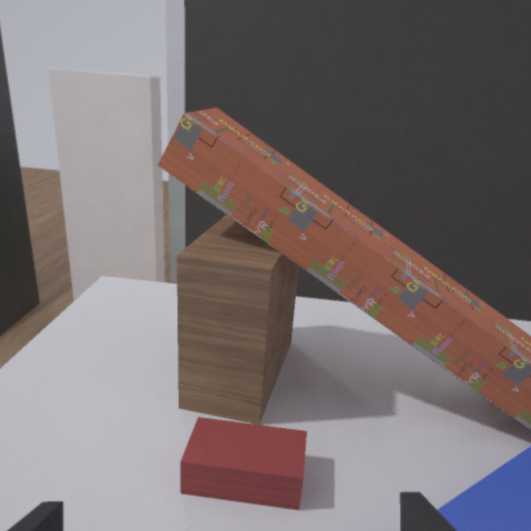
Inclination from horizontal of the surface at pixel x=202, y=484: 90°
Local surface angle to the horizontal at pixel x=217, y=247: 0°
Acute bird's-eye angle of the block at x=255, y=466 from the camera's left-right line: 7°
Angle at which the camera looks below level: 21°
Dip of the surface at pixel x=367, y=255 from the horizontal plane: 90°
